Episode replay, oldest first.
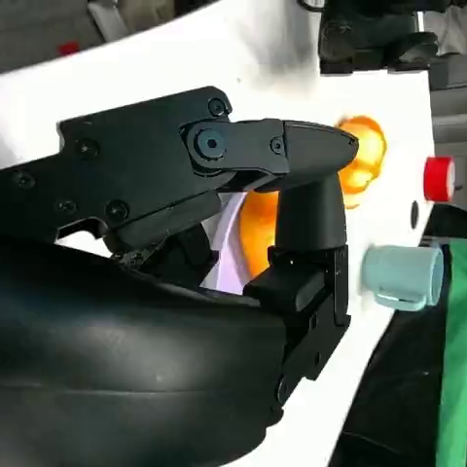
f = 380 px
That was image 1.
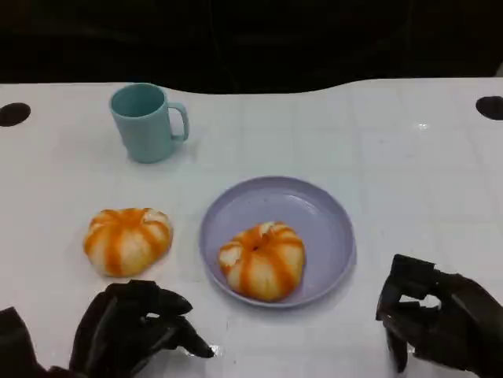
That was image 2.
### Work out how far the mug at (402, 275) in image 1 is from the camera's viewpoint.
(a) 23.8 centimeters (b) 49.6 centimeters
(b)

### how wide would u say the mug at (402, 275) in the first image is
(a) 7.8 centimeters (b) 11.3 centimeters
(b)

